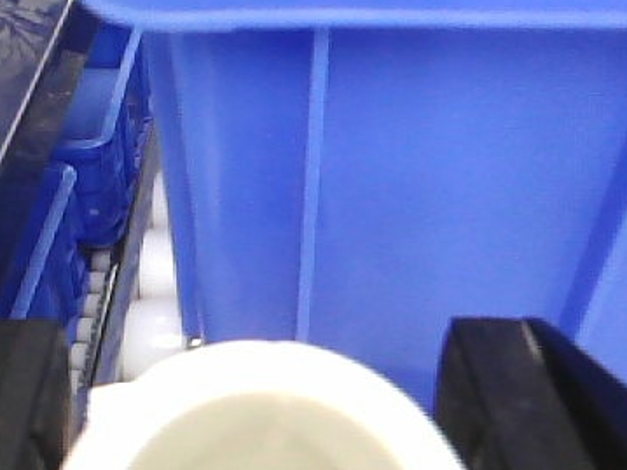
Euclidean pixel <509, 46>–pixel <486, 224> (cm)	5.2
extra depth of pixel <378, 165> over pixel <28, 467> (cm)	10.1
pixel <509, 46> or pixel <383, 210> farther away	pixel <383, 210>
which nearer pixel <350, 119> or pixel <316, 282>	pixel <350, 119>
